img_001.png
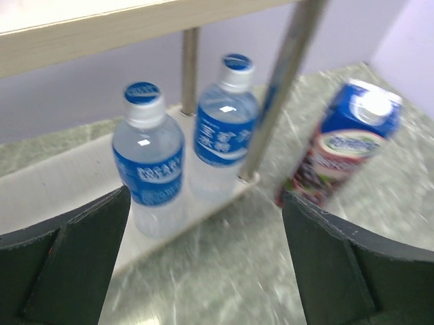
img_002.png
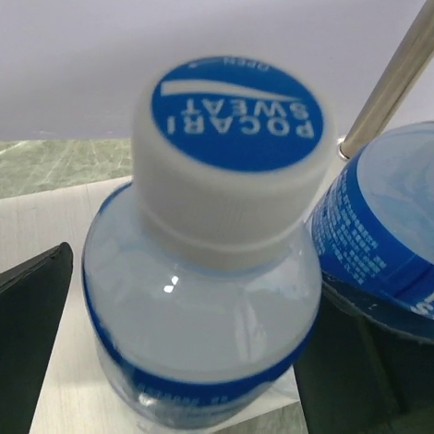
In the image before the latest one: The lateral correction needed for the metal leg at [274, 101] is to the right.
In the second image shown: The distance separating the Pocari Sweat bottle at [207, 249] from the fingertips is 3 inches.
